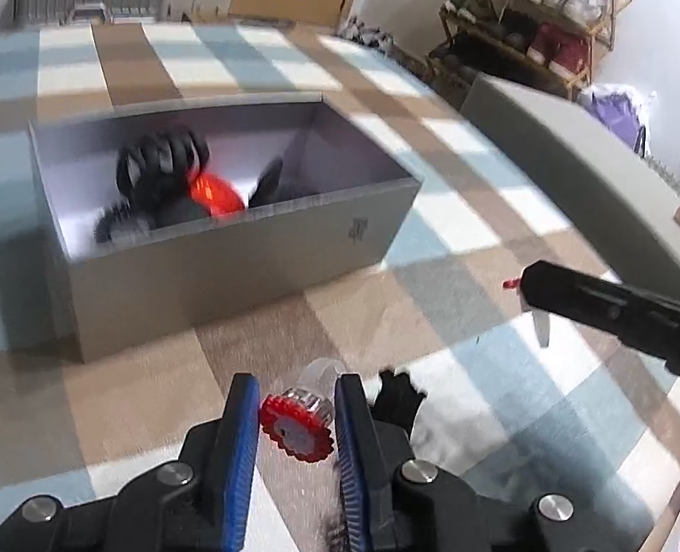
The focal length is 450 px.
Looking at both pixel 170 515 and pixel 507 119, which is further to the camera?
pixel 507 119

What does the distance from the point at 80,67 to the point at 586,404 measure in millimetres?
502

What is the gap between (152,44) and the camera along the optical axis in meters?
0.419

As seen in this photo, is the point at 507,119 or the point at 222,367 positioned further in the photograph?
the point at 507,119

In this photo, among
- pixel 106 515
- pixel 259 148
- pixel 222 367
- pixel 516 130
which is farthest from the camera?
pixel 516 130

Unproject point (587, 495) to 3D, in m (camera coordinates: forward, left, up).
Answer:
(0.204, -0.143, -0.122)

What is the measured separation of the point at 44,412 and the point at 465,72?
1760 millimetres

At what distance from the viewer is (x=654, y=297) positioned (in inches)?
5.31

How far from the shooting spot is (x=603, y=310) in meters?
0.145

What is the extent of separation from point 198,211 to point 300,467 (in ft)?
0.437

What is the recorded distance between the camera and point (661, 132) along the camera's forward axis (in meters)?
1.192

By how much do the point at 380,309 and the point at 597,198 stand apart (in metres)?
0.359

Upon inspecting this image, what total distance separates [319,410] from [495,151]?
18.01 inches

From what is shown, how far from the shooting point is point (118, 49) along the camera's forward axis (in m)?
0.388

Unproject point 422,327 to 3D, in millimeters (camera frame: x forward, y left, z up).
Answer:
(251, -47, -29)

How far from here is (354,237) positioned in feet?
0.754

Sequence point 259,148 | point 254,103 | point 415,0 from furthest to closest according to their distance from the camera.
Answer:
point 415,0 → point 259,148 → point 254,103

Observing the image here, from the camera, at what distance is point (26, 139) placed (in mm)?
249

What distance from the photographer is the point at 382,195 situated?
0.218 meters

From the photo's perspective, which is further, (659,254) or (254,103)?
(659,254)

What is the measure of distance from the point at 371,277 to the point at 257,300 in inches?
3.09

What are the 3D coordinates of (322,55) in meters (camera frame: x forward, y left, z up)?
(0.536, 0.018, 0.288)

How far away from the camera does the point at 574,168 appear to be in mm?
472
